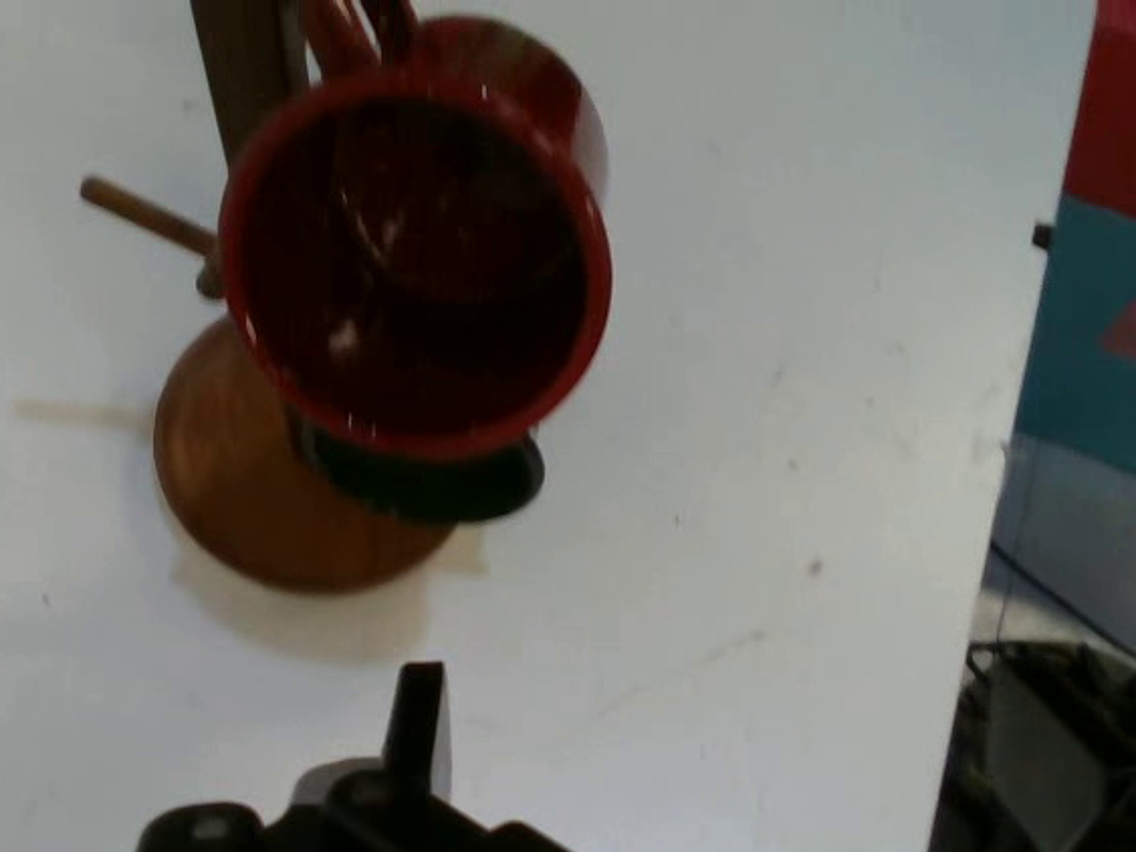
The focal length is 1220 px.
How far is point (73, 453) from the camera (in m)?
0.554
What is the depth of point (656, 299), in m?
0.596
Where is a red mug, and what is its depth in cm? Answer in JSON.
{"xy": [416, 257], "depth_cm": 38.4}
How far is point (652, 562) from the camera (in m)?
0.538
